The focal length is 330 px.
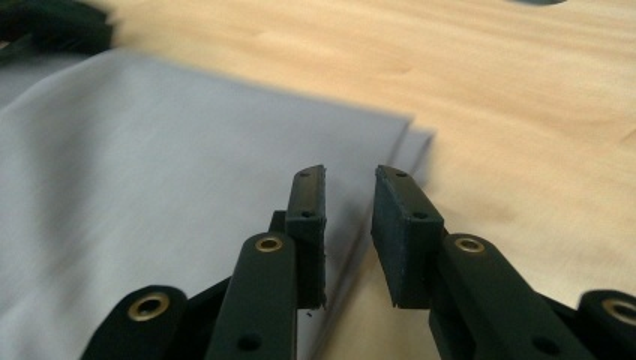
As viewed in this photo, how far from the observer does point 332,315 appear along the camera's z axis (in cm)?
11.7

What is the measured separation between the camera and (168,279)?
108 millimetres

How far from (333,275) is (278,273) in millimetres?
58

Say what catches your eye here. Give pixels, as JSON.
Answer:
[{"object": "cloth", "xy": [152, 167]}]

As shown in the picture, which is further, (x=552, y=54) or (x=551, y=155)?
(x=552, y=54)

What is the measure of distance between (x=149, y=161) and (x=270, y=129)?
0.200 feet

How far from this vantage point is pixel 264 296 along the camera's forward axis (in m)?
0.057

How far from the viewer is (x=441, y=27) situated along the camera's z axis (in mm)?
189

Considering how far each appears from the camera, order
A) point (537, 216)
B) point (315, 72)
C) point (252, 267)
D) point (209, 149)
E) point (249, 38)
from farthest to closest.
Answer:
1. point (249, 38)
2. point (315, 72)
3. point (209, 149)
4. point (537, 216)
5. point (252, 267)

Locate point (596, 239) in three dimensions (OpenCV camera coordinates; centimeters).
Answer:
(10.3, 2.2, 12.0)

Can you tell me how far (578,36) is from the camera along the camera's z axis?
0.173m

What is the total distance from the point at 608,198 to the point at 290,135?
13.5cm

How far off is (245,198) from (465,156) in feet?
0.322

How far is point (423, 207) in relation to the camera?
0.256ft

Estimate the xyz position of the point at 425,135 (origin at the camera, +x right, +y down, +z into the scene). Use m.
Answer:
(0.050, -0.020, 0.152)

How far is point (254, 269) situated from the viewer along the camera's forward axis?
0.064 m

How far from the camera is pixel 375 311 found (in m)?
0.117

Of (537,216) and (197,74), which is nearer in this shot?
(537,216)
